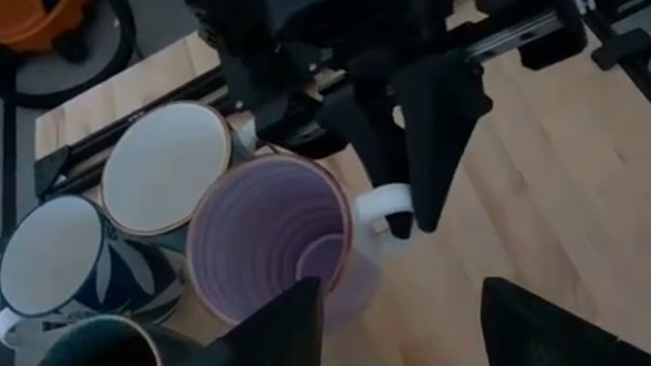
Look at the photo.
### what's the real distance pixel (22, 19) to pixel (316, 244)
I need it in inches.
96.2 inches

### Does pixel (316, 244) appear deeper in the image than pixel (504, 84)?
no

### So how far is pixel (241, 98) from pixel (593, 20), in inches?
17.2 inches

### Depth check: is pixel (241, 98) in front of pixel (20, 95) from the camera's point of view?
yes

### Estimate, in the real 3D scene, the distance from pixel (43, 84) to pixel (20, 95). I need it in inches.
4.7 inches

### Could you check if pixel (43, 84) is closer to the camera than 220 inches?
yes

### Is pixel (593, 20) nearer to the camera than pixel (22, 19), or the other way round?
pixel (593, 20)

